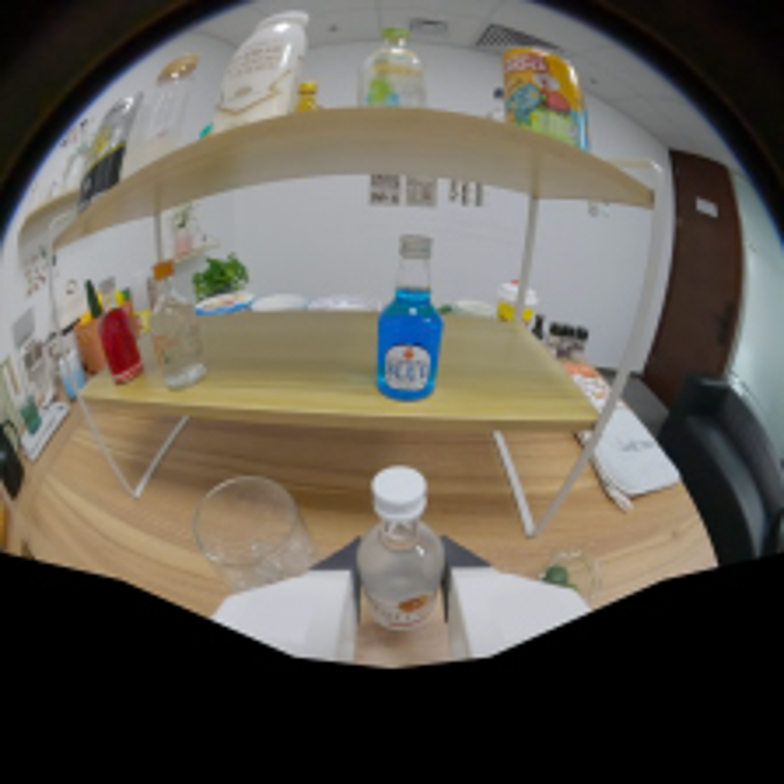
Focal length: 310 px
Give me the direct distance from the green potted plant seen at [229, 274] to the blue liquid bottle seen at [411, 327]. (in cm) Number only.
136.5
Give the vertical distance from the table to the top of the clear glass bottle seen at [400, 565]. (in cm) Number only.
19.9
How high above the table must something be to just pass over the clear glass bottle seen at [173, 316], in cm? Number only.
24.2
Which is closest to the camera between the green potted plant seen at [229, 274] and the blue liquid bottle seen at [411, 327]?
blue liquid bottle
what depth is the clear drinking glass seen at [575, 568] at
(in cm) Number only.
20.2
